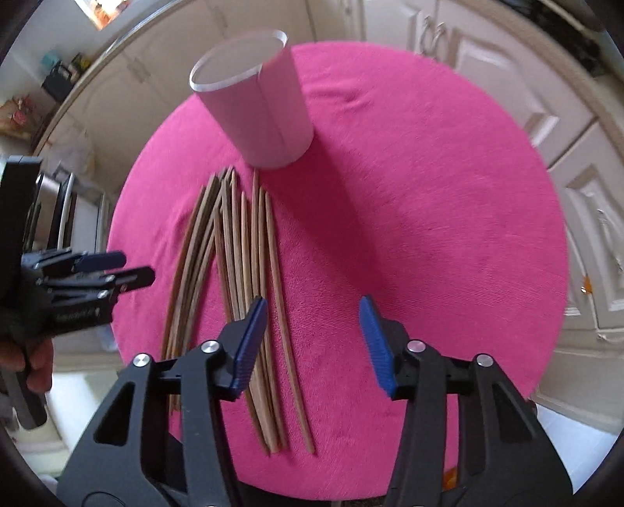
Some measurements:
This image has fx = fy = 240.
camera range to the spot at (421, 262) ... 7.0in
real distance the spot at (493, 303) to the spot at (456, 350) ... 2.0in
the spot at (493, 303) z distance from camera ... 6.2in
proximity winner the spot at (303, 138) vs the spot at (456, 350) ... The spot at (456, 350)
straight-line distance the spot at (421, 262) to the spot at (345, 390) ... 4.6in
